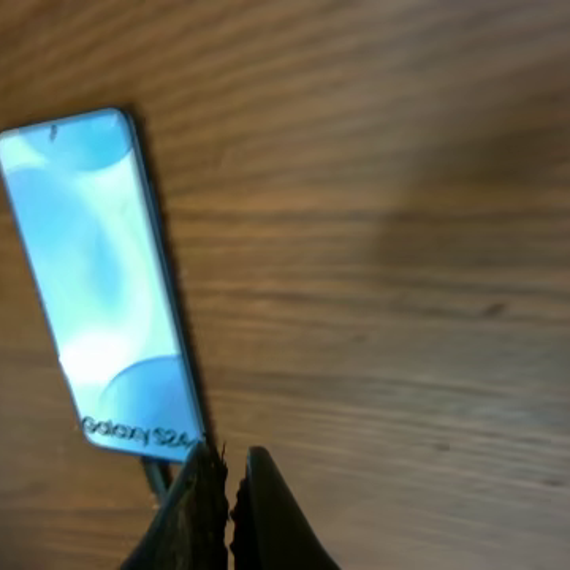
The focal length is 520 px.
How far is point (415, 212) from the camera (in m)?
0.16
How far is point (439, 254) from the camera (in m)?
0.17
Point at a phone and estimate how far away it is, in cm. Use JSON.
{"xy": [73, 165], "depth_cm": 20.4}
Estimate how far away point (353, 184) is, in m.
0.17
